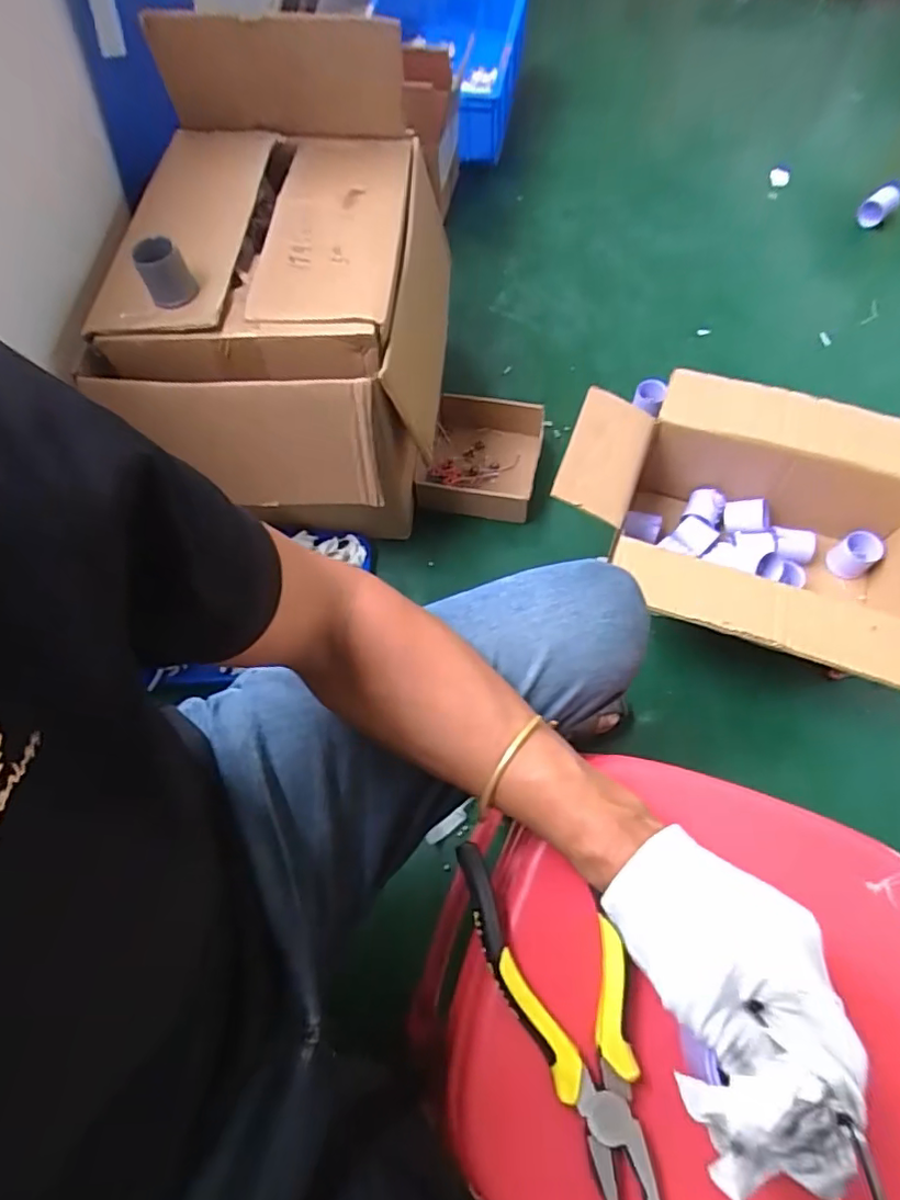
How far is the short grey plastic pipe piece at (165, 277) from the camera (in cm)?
68.6
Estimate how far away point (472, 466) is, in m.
1.00
